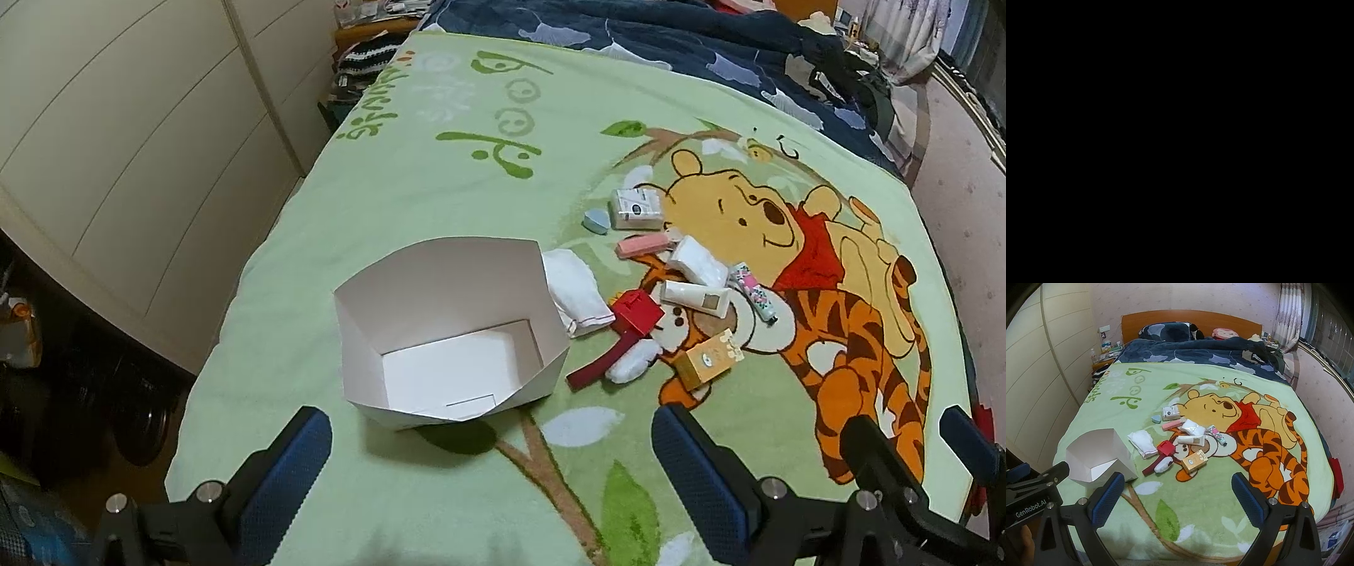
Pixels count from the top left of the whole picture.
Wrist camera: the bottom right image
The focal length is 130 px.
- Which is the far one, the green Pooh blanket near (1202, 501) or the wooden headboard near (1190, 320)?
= wooden headboard
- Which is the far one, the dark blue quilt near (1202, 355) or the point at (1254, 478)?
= dark blue quilt near (1202, 355)
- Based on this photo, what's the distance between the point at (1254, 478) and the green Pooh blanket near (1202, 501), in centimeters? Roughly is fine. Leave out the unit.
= 22
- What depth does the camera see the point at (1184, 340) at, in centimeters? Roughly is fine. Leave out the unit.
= 134
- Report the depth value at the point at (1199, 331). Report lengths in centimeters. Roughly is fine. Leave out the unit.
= 109
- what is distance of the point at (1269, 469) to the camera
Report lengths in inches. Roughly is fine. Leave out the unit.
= 18
